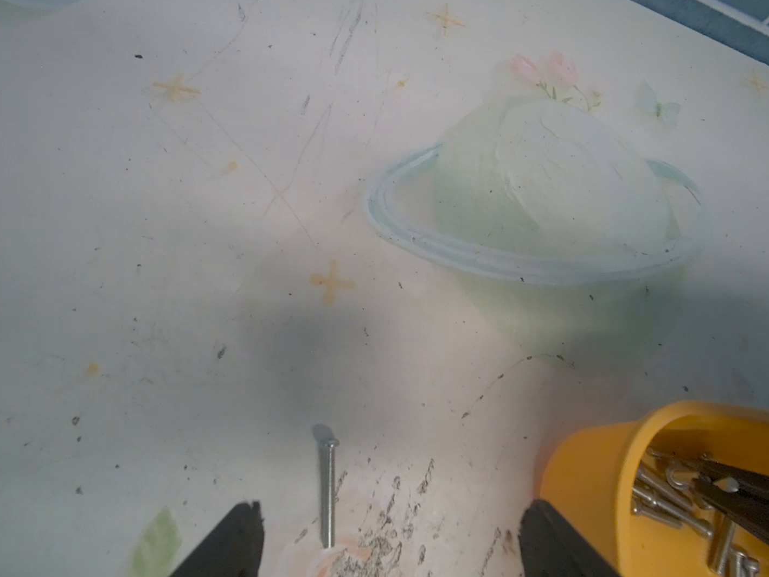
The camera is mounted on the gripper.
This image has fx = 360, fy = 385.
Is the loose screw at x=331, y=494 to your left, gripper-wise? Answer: yes
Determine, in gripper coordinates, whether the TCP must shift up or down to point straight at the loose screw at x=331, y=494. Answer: down
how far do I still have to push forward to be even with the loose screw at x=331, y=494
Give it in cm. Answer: 4.9 centimetres
